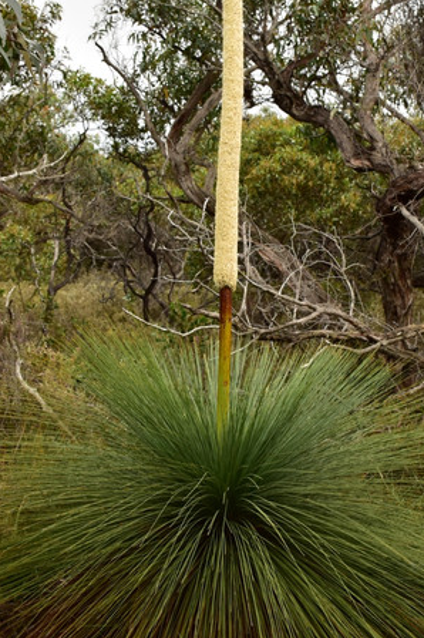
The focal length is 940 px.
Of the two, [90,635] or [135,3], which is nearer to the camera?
[90,635]

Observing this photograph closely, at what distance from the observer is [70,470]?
10.4ft

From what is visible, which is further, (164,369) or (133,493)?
(164,369)

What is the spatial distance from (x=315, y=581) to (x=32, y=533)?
99 centimetres

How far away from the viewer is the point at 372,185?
8478mm

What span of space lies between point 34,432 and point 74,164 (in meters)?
6.49

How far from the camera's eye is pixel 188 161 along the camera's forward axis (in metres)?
8.36

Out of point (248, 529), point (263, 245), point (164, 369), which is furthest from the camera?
point (263, 245)

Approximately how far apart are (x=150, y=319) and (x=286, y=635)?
19.7ft

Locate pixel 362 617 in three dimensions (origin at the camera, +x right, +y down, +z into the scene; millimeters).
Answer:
(432, 855, 2715)

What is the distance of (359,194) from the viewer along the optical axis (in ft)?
28.1

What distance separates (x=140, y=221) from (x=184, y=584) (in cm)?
645

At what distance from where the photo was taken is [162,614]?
276 centimetres

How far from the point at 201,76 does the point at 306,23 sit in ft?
4.33

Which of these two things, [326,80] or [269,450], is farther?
[326,80]

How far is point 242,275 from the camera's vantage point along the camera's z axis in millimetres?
6876

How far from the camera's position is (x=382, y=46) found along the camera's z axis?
24.8ft

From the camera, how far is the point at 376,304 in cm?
939

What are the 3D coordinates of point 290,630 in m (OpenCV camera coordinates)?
(0.22, 0.85, 2.59)

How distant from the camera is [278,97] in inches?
296

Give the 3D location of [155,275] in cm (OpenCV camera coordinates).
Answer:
(-48, -37, 801)

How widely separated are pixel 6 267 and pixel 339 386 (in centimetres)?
764

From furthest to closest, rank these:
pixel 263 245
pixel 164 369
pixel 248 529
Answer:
1. pixel 263 245
2. pixel 164 369
3. pixel 248 529
